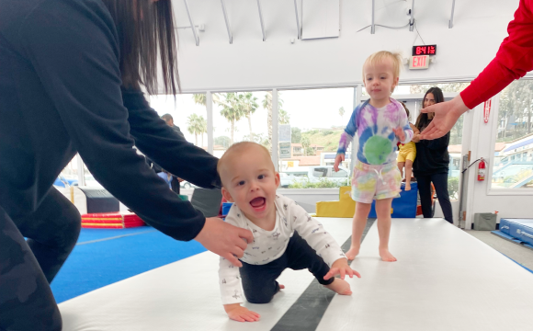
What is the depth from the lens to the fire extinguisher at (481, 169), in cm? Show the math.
Edge pixels: (482, 157), (481, 181)
Actual size across the line of sight ≈ 33.8 cm
Size in the image = √((482 - 481)² + (181 - 157)²) = 24 px
Focal length ≈ 300 px
Distance = focal length × actual size / size in the image = 300 × 33.8 / 24 = 422.5 cm
